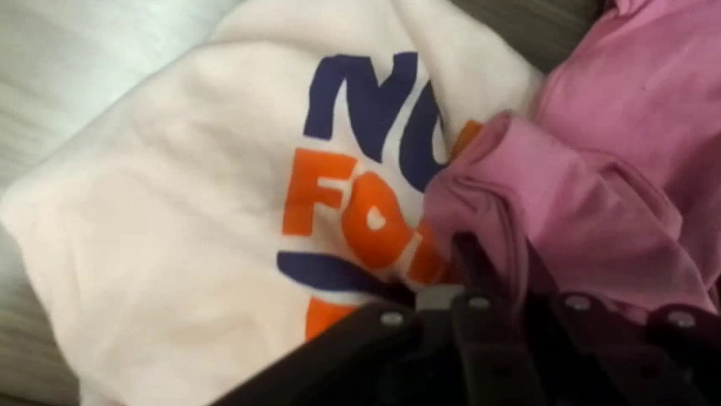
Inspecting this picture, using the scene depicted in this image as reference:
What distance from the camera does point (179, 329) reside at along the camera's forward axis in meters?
0.201

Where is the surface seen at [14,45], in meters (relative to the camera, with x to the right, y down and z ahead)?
(-0.129, -0.059, 0.235)

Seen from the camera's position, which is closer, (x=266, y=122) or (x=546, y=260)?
(x=546, y=260)

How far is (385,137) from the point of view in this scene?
0.194 metres

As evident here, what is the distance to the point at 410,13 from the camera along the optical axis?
0.665 ft

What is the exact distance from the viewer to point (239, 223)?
0.196 metres

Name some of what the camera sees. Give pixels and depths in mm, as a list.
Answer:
- peach shirt (174,221): 199 mm
- pink shirt (700,79): 192 mm

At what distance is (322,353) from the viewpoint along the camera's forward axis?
11.0 centimetres

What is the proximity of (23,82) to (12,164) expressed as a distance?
0.032 m

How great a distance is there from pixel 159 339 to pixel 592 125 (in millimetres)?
151

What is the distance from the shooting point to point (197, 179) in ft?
0.645

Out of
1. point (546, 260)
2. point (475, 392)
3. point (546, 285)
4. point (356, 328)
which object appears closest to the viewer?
point (475, 392)

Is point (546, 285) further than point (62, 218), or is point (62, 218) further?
point (62, 218)

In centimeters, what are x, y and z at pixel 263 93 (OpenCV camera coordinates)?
(-3.1, -3.5, 19.7)

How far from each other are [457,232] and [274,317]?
6.6 cm

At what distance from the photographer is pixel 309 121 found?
0.197 m

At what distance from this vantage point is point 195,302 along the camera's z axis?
0.200 meters

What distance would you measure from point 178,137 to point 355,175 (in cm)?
5.7
